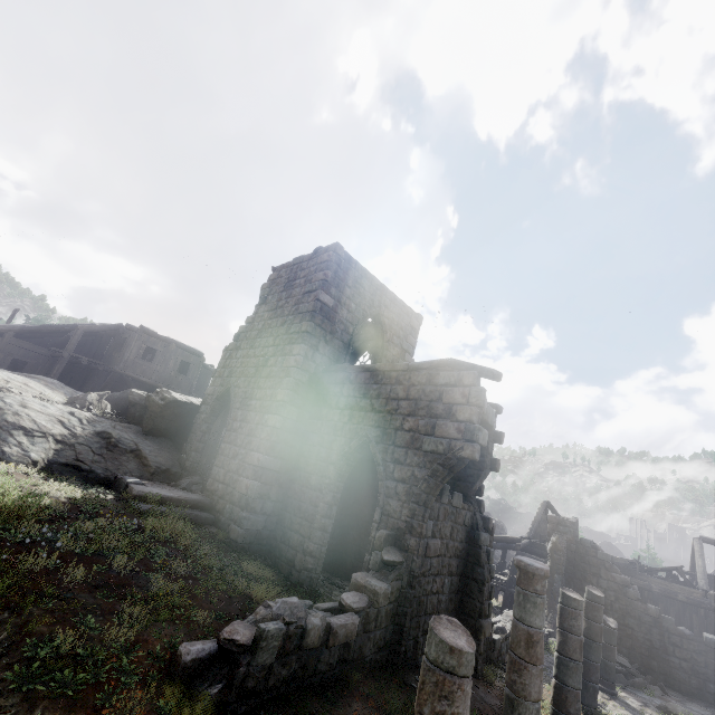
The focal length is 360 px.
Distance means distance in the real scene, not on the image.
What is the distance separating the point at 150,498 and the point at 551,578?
18685 mm

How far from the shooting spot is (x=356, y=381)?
1117 cm

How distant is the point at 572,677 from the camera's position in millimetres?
7973

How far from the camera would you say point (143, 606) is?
5688 mm

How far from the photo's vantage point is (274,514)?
1095 centimetres

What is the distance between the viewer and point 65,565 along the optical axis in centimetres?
586

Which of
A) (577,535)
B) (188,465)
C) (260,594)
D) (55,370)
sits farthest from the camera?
(55,370)

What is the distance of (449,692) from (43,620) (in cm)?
509

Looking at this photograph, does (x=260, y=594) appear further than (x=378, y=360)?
No

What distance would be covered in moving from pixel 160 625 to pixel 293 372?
7225 mm

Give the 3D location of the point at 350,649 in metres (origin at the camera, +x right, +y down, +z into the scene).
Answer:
(-0.13, 5.18, 6.34)

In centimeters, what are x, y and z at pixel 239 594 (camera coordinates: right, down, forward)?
(-241, 485, 730)

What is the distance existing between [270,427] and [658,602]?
24.9 metres

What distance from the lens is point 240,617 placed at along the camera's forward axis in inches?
252

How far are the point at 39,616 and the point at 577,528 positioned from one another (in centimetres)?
2258

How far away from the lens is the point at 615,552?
4891 cm

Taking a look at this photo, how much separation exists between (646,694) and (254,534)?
16.0 metres

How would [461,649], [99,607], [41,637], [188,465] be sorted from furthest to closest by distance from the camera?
[188,465], [99,607], [41,637], [461,649]

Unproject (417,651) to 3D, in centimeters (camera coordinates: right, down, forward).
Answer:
(134, 661, 802)

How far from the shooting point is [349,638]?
621 centimetres

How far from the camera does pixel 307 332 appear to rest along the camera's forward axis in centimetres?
1217

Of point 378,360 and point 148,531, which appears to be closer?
point 148,531

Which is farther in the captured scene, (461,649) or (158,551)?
(158,551)
